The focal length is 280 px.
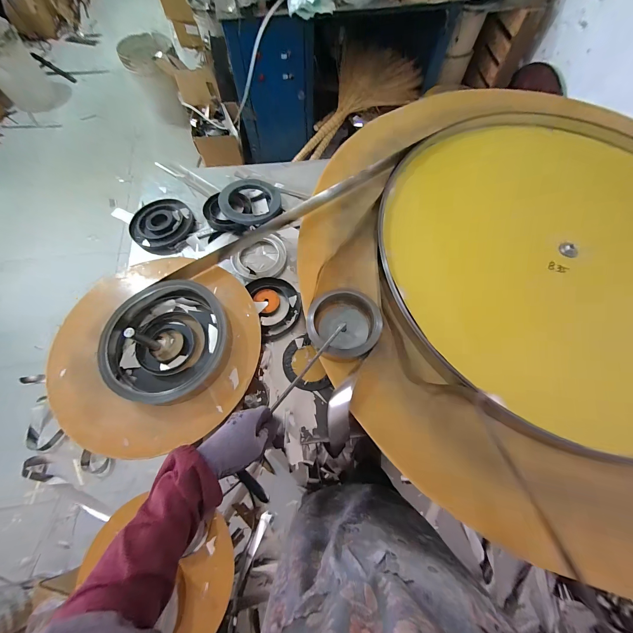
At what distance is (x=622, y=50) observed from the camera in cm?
103.9

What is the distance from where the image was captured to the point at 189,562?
0.72 m

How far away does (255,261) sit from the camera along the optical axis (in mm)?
676

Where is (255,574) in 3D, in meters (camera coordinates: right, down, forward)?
(-0.231, 0.983, 1.053)

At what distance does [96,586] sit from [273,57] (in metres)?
1.74

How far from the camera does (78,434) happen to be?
1.525ft

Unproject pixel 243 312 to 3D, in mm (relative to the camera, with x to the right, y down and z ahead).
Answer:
(-150, -8, 566)

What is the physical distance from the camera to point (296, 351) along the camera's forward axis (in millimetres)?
590

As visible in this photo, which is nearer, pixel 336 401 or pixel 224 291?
pixel 336 401

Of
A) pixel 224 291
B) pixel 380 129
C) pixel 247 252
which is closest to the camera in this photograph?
pixel 224 291

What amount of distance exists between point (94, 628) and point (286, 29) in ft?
5.78

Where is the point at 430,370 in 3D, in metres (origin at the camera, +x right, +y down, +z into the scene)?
(0.219, 0.104, 0.529)

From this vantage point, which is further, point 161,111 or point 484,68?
point 161,111

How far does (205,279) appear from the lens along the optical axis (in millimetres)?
585

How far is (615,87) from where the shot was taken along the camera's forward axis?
1093 mm

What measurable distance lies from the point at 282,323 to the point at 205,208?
372 millimetres

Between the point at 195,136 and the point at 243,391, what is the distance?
1.67 metres

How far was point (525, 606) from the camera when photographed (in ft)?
3.32

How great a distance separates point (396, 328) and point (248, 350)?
296 millimetres

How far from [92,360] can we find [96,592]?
37.0 cm

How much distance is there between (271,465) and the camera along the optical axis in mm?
1171

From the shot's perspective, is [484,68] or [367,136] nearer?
[367,136]

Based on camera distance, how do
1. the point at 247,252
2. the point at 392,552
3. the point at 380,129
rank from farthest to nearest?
the point at 380,129 > the point at 247,252 > the point at 392,552
